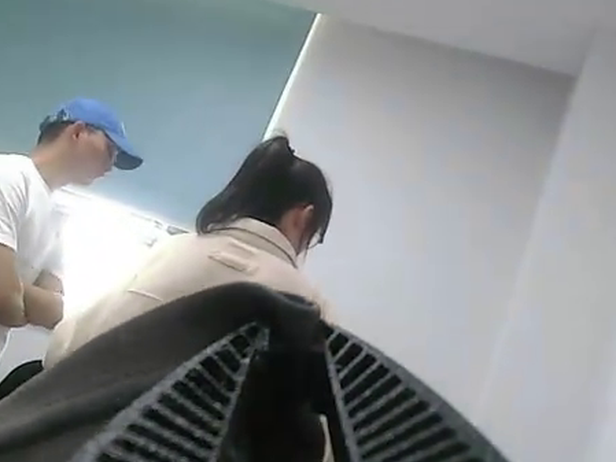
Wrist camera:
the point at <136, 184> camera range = 2.5 metres
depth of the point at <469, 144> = 2.2 metres
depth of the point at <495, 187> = 2.1 metres
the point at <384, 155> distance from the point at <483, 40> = 0.6 metres
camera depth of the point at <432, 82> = 2.3 metres
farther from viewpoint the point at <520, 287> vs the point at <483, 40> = the point at <483, 40>
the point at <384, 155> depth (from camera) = 2.2 metres
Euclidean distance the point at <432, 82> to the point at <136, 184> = 1.2 metres
